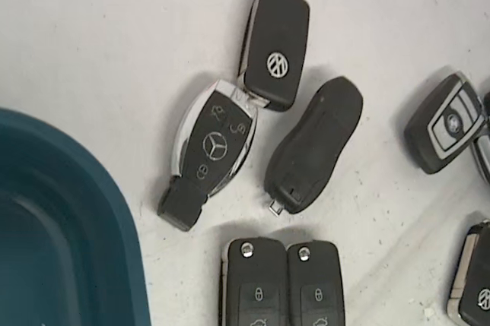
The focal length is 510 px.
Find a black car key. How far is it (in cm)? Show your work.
Location: (303, 163)
Edges: (272, 210), (355, 86)
Size in pixels = √((355 - 272)² + (210 - 86)²) = 149 px
Physical size ≈ 8.1 cm
Depth = focal length × physical size / size in pixels = 510 × 8.1 / 149 = 27.7 cm
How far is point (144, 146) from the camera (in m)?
0.247
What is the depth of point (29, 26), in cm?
22.9
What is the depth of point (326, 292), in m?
0.266
